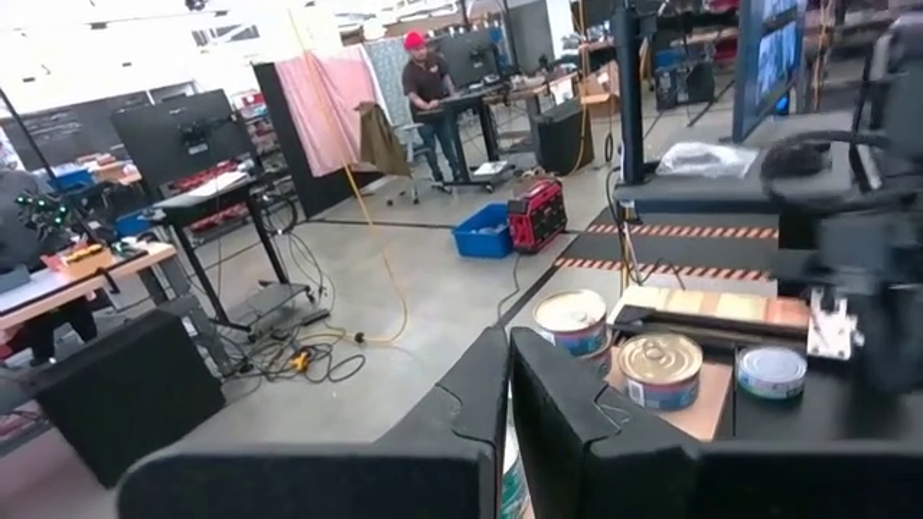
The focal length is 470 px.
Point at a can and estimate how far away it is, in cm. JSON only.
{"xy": [658, 355], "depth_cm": 50.4}
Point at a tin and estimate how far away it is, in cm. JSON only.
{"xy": [770, 369], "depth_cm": 66.0}
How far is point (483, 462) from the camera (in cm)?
3.5
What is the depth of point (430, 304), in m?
2.97
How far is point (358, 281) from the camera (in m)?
3.54
